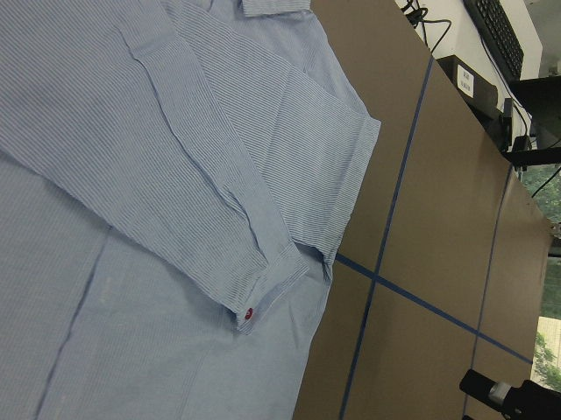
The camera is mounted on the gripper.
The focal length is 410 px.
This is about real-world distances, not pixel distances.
How far from point (13, 73) is point (170, 305)?
22.2 centimetres

camera to point (237, 141) distance pls
41.8 centimetres

Is point (61, 206) at a shallower depth than point (162, 204)? Answer yes or no.
yes

What depth would a depth sensor at the camera report for point (269, 290)?
44.3 centimetres

